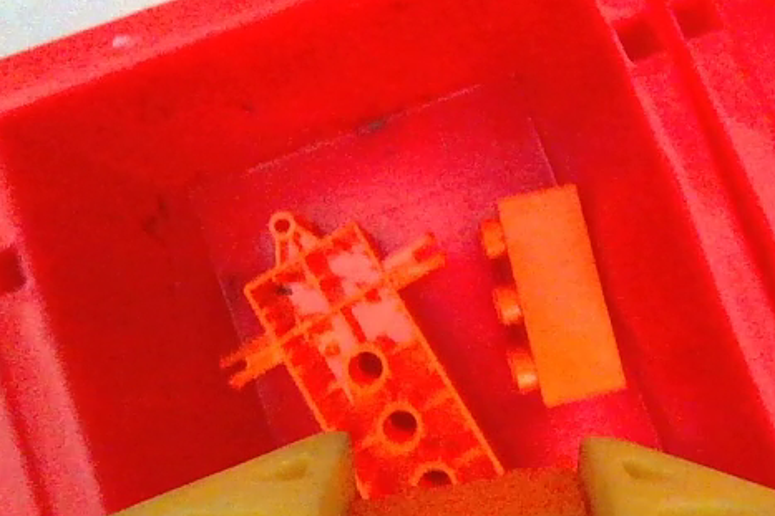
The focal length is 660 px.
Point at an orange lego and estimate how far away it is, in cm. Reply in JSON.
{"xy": [570, 360], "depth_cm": 14.7}
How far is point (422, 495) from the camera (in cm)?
8.6
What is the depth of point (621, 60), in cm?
11.0
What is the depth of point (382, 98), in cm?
16.7
